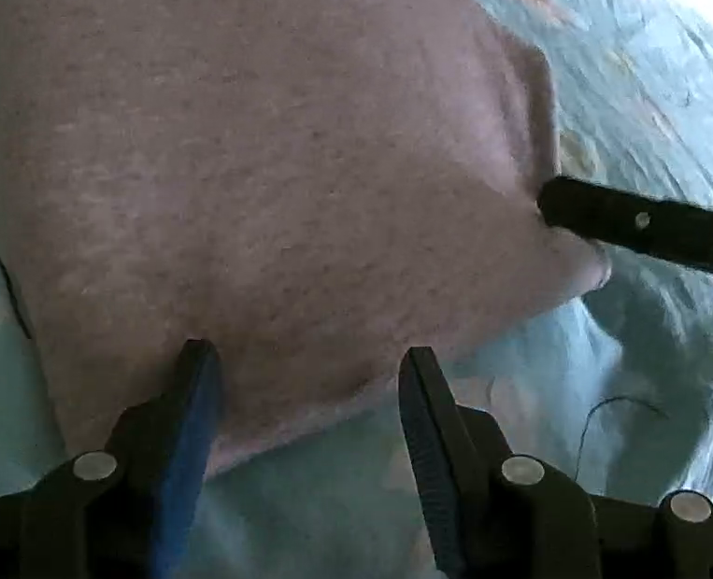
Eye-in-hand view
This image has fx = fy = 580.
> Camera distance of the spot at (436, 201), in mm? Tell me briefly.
Maybe 167 mm.
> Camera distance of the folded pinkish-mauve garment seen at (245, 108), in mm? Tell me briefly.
Maybe 141 mm.
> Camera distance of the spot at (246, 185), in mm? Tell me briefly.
Maybe 135 mm.
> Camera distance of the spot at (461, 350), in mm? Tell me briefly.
Maybe 157 mm.
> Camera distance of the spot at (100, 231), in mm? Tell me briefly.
Maybe 112 mm.
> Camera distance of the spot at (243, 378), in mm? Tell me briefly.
Maybe 121 mm.
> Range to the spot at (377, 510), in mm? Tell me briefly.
Estimated at 144 mm.
